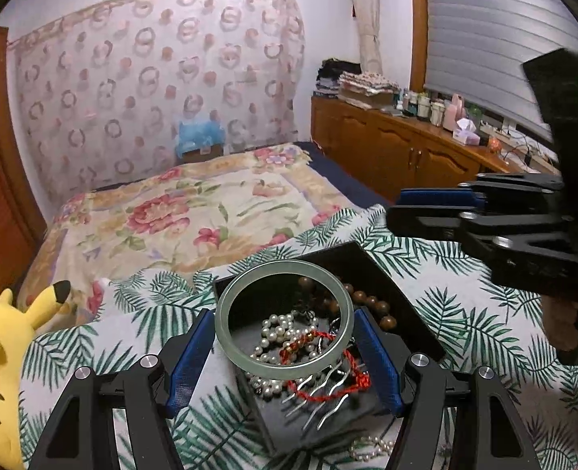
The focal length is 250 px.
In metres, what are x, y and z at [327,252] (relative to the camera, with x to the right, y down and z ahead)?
(0.032, 0.014, 0.205)

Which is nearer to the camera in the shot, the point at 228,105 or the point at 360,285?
the point at 360,285

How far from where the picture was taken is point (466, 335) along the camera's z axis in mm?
191

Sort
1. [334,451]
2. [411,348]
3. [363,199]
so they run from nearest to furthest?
[334,451] → [411,348] → [363,199]

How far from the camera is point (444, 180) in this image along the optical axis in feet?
3.579

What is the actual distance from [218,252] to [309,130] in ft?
5.820

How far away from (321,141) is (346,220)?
1616 mm

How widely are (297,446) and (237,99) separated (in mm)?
2006

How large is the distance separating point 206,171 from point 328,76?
135.1 cm

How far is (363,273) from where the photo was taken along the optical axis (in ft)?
0.681

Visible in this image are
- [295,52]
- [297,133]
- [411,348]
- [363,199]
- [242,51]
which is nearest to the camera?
[411,348]

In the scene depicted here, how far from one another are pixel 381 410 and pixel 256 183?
3.239 feet

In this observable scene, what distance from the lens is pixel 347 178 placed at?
3.609 ft

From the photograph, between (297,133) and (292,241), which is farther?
(297,133)

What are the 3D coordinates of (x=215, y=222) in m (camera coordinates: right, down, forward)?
(-0.253, -0.045, 0.821)

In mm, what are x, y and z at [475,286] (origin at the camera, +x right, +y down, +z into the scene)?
(234, 60, 240)

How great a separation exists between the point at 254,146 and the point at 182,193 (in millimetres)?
1108

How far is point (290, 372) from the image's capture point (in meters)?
0.104

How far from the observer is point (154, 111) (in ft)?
4.763

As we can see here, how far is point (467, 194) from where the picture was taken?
0.122 metres

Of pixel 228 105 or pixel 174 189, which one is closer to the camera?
pixel 174 189

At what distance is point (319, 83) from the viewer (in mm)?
1829

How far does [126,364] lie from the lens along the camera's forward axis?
6.50 inches
